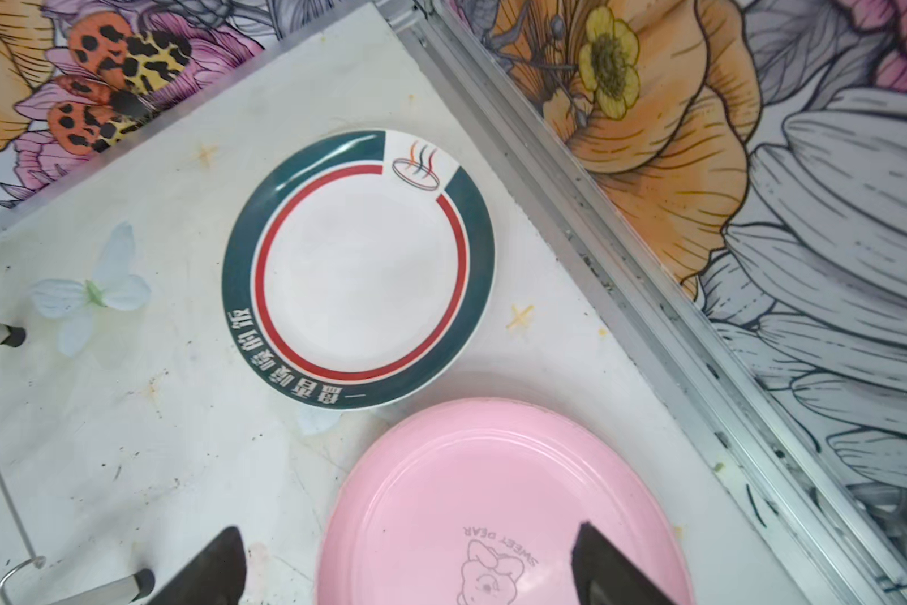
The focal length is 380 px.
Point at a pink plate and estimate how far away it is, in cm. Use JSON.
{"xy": [469, 497], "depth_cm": 24.5}
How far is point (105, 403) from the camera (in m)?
0.300
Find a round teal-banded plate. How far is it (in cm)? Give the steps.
Location: (359, 261)
Opposite edges: (294, 397), (423, 140)
Apparent size = √((423 - 294)² + (397 - 140)²) = 288 px
Physical size ≈ 20.3 cm
Depth = focal length · physical size / apparent size = 380 · 20.3 / 288 = 26.8 cm
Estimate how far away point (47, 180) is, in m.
0.385
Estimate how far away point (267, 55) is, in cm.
37.9
